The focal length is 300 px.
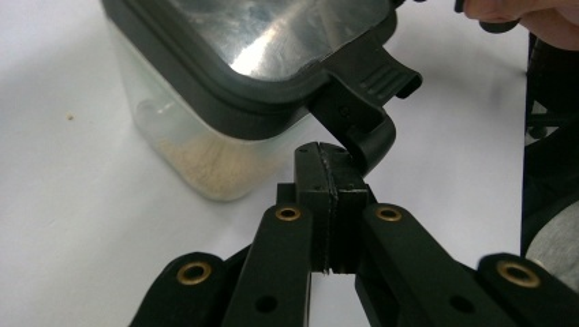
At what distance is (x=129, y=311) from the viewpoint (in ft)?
0.379

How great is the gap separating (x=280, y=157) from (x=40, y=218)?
0.109m

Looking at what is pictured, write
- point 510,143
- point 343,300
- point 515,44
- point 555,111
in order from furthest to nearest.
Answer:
point 555,111, point 515,44, point 510,143, point 343,300

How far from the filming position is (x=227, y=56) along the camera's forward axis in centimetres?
7.7

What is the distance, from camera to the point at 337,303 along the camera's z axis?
14.2 centimetres

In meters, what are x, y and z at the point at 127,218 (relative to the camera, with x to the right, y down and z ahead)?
(-0.071, 0.024, 0.129)

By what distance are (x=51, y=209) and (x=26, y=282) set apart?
0.028 metres

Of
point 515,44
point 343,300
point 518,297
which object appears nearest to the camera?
point 518,297

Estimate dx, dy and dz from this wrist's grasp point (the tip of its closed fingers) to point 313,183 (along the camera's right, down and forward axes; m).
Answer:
(-0.003, 0.004, -0.027)

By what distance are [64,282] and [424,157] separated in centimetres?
20.1

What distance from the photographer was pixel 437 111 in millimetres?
219

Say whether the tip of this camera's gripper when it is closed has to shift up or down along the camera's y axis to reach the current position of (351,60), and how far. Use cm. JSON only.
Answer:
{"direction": "up", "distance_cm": 3.1}

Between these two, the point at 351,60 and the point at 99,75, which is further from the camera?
the point at 99,75

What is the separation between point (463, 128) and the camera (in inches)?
8.66

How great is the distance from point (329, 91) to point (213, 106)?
0.032 meters

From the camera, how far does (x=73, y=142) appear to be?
0.134m

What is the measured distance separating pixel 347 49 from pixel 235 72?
0.032 m

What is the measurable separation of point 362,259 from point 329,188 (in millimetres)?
21

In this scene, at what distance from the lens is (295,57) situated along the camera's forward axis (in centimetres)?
8.6

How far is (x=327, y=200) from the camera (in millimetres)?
80

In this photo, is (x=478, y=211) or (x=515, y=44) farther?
(x=515, y=44)

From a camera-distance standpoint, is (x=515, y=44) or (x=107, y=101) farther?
(x=515, y=44)

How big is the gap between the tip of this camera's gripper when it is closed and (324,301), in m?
0.070

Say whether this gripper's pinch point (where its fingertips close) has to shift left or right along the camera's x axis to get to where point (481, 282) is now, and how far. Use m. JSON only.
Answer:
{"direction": "right", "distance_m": 0.028}

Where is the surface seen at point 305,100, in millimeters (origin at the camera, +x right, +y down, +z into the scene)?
(5, -19, 87)

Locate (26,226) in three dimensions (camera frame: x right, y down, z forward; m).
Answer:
(-0.104, 0.025, 0.116)

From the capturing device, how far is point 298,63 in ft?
0.283
